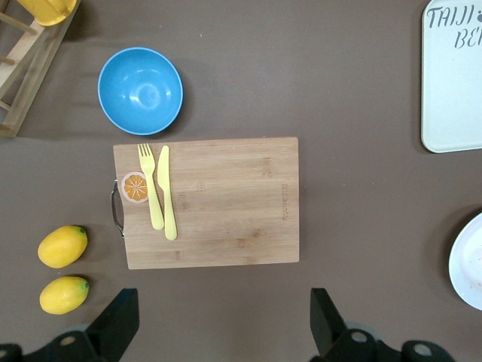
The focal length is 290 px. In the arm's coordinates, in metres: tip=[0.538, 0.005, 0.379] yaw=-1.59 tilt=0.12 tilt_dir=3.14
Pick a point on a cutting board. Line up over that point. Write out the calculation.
Cutting board: at (235, 188)
Spot straight below the gripper: (237, 175)
Error right in the image ≈ -0.004 m
Error up in the image ≈ -0.022 m
Image right, in the arm's axes = (cos(yaw), sin(yaw)) = (cos(-1.59), sin(-1.59)) = (-0.019, -1.000)
Image up, in the arm's axes = (-sin(yaw), cos(yaw)) = (1.000, -0.019)
Move = error right × image right + error up × image up = -0.004 × (-0.019, -1.000) + (-0.022) × (1.000, -0.019) = (-0.022, 0.004) m
Target = tip + move = (0.538, 0.005) + (-0.022, 0.004) = (0.516, 0.009) m
Length of the move = √((-0.022)² + 0.004²) = 0.022 m
Already lined up (within 0.02 m)? 0.022 ≥ 0.02, so no
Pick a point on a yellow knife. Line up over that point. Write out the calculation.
Yellow knife: at (163, 166)
Spot straight below the gripper: (237, 175)
Error right in the image ≈ -0.130 m
Error up in the image ≈ 0.021 m
Image right, in the arm's axes = (cos(yaw), sin(yaw)) = (cos(-1.59), sin(-1.59)) = (-0.019, -1.000)
Image up, in the arm's axes = (-sin(yaw), cos(yaw)) = (1.000, -0.019)
Move = error right × image right + error up × image up = -0.130 × (-0.019, -1.000) + 0.021 × (1.000, -0.019) = (0.023, 0.130) m
Target = tip + move = (0.538, 0.005) + (0.023, 0.130) = (0.561, 0.135) m
Length of the move = √(0.023² + 0.130²) = 0.132 m
Already lined up (within 0.02 m)? 0.132 ≥ 0.02, so no
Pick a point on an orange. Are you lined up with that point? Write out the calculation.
Orange: at (132, 185)
Spot straight below the gripper: (237, 175)
Error right in the image ≈ -0.187 m
Error up in the image ≈ -0.011 m
Image right, in the arm's axes = (cos(yaw), sin(yaw)) = (cos(-1.59), sin(-1.59)) = (-0.019, -1.000)
Image up, in the arm's axes = (-sin(yaw), cos(yaw)) = (1.000, -0.019)
Move = error right × image right + error up × image up = -0.187 × (-0.019, -1.000) + (-0.011) × (1.000, -0.019) = (-0.007, 0.187) m
Target = tip + move = (0.538, 0.005) + (-0.007, 0.187) = (0.531, 0.192) m
Length of the move = √((-0.007)² + 0.187²) = 0.187 m
Lined up (within 0.02 m)? 0.187 ≥ 0.02, so no
